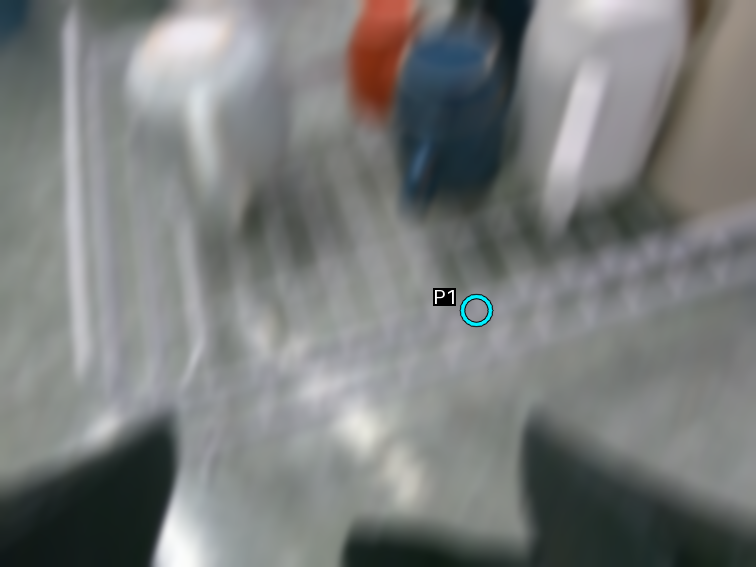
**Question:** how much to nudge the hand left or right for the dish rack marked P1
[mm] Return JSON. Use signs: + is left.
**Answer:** {"left_mm": -53}

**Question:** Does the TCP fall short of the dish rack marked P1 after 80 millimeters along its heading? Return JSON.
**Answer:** {"result": true}

